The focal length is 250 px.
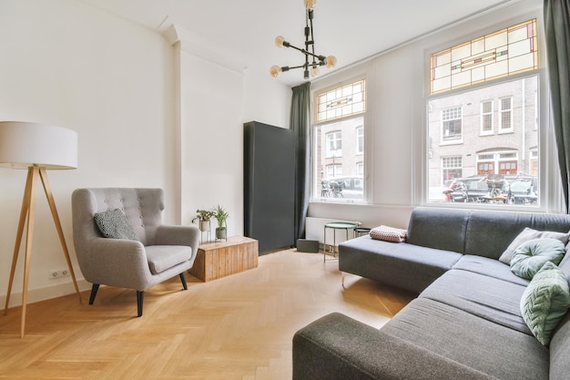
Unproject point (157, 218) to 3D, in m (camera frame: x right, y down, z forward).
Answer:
(-1.42, 0.32, 2.79)

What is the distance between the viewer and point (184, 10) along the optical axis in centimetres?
271

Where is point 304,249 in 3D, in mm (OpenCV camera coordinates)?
(324, 979, 4129)

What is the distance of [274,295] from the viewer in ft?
8.09

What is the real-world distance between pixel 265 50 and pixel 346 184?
7.73 ft

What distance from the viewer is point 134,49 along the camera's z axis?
9.53 ft

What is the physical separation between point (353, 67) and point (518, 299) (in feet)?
11.7

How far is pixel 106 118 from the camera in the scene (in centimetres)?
272

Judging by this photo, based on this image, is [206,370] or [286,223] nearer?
[206,370]

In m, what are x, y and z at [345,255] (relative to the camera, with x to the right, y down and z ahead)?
(0.67, 0.72, 2.74)

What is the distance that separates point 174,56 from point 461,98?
142 inches

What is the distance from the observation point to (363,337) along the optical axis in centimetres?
76

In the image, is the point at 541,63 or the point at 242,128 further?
the point at 242,128

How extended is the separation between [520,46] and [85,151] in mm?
4665

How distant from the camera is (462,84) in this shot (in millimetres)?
2988

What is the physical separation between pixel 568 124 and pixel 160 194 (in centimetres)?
401

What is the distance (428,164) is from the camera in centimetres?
322

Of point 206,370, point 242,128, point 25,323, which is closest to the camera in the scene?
point 206,370

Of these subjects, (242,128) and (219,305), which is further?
(242,128)

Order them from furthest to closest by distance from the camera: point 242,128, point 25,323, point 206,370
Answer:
point 242,128 → point 25,323 → point 206,370

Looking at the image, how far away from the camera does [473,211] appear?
258cm

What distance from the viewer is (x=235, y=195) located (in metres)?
3.73

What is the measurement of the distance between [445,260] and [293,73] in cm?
345
